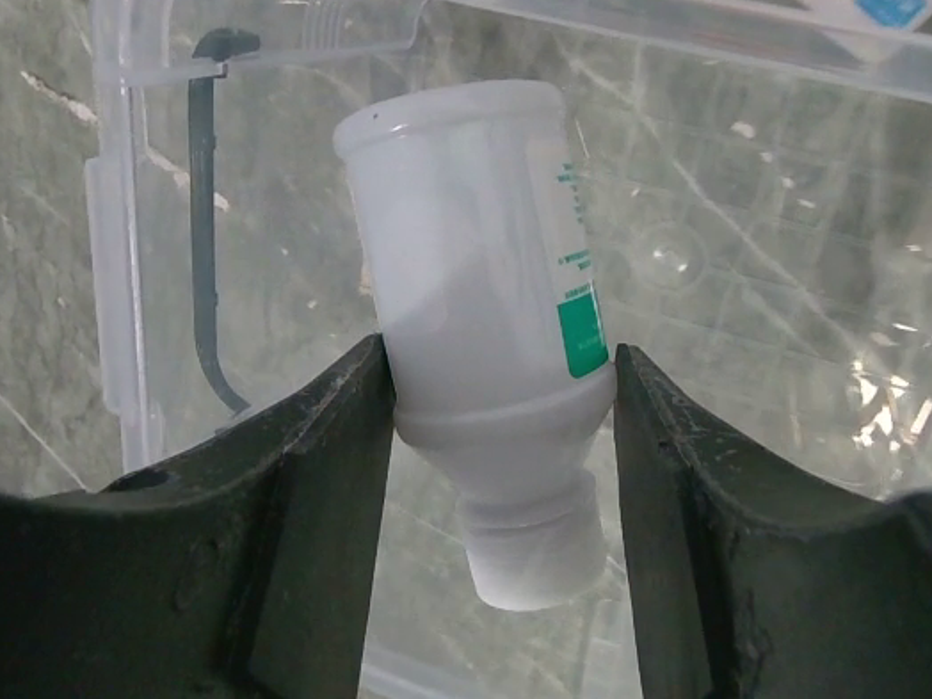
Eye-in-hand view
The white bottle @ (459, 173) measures 4.0 cm across.
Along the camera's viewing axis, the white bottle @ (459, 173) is 12.0 cm out.
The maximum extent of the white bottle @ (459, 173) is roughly 10.0 cm.
